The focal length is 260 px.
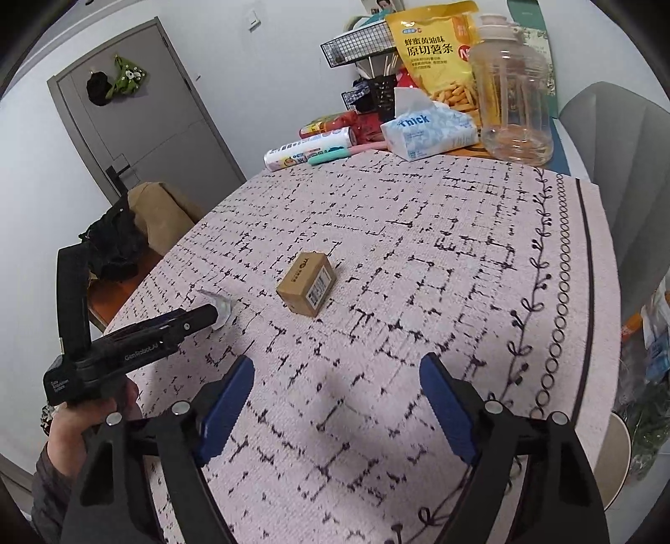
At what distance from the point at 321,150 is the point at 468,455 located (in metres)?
0.51

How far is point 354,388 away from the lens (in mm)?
161

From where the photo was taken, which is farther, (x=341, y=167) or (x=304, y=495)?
(x=341, y=167)

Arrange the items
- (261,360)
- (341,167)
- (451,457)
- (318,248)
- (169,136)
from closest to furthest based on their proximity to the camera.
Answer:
(451,457) → (261,360) → (318,248) → (341,167) → (169,136)

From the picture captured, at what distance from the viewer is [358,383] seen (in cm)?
16.3

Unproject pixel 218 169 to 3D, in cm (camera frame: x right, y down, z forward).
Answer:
(-84.3, -85.2, 158.6)

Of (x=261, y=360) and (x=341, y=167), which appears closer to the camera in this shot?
(x=261, y=360)

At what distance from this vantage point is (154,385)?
0.22m

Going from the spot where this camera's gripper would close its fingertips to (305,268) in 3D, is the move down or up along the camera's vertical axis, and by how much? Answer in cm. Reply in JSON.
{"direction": "up", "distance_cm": 5.1}

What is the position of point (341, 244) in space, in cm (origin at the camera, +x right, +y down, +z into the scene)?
(0.7, -4.5, 26.5)

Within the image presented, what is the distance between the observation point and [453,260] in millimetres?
202

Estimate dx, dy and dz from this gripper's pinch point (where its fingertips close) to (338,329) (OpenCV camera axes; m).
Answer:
(0.001, -0.004, 0.068)

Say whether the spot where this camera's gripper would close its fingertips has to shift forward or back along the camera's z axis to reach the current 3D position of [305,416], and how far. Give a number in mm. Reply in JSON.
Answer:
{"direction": "forward", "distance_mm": 29}

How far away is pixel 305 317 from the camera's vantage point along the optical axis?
217mm

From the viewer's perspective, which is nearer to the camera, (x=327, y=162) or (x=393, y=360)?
(x=393, y=360)

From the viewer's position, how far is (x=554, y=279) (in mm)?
151

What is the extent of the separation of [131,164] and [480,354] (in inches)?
72.21

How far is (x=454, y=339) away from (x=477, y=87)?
34.3 centimetres

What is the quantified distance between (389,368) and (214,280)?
0.822ft

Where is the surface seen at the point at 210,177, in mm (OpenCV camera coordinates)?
(-886, -781, 1559)

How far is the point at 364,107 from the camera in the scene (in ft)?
2.17

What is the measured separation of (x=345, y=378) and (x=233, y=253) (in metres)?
0.25

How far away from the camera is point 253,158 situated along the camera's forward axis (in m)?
1.48

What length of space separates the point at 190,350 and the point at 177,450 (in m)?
0.22

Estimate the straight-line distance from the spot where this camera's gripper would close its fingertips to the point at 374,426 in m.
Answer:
0.06

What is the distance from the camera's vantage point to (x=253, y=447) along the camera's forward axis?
152 mm

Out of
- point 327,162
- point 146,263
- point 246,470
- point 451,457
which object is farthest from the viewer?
point 146,263
